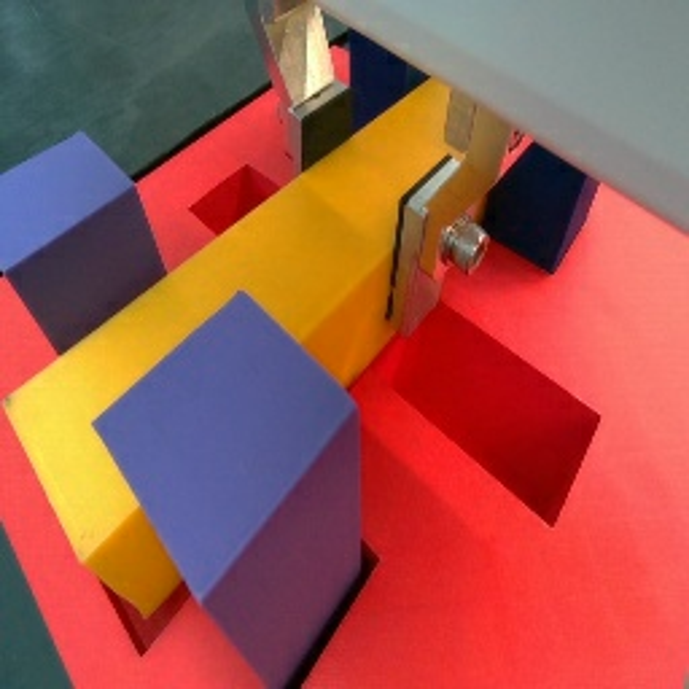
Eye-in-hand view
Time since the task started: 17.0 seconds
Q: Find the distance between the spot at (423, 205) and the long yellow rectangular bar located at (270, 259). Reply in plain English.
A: Somewhere around 42 mm.
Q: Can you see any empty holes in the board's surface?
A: Yes, you can.
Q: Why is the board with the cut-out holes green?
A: The board with the cut-out holes is actually red, not green.
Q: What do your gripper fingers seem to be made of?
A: Mostly metal
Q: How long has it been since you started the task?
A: It has been 17.0 seconds since the task started.
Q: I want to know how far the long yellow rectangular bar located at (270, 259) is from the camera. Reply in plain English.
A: It's roughly 115 mm from the lens.
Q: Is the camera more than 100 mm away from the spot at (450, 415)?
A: yes
